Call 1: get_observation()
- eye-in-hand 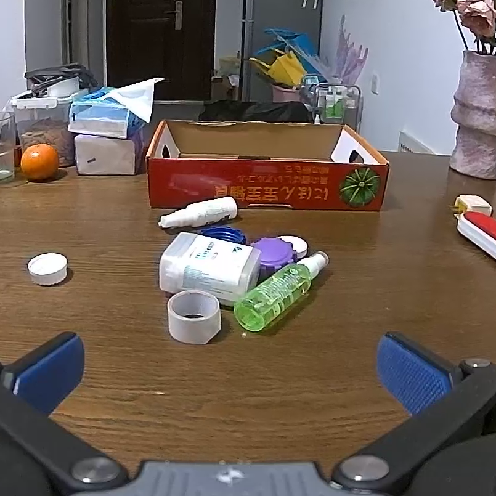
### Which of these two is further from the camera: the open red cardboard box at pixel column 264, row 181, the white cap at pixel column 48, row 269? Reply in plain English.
Given the open red cardboard box at pixel column 264, row 181 and the white cap at pixel column 48, row 269, the farther one from the lens is the open red cardboard box.

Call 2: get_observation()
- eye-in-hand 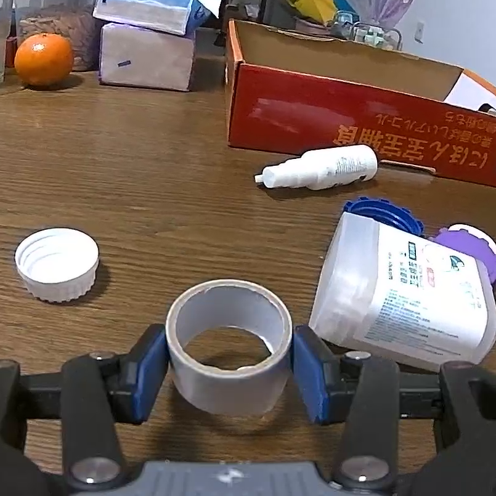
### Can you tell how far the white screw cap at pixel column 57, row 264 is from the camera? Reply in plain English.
From the lens, the white screw cap at pixel column 57, row 264 is about 21.0 centimetres away.

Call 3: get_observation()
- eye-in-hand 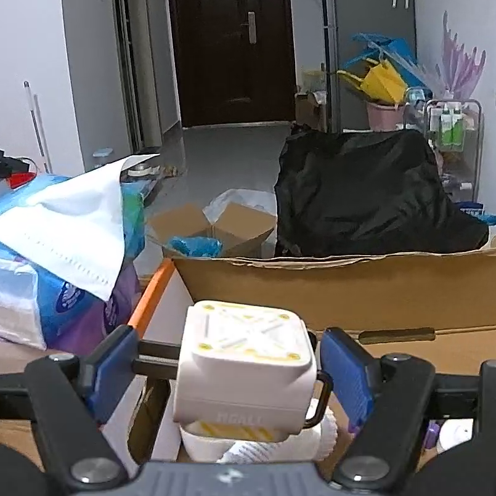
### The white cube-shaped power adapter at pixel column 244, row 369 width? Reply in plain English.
Measured across, the white cube-shaped power adapter at pixel column 244, row 369 comes to 4.0 centimetres.

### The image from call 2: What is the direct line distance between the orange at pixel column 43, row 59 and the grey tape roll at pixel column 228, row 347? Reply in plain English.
The distance from the orange at pixel column 43, row 59 to the grey tape roll at pixel column 228, row 347 is 37.2 centimetres.

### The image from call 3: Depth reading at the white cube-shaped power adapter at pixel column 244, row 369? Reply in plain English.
The image puts the white cube-shaped power adapter at pixel column 244, row 369 at a depth of 12.5 centimetres.

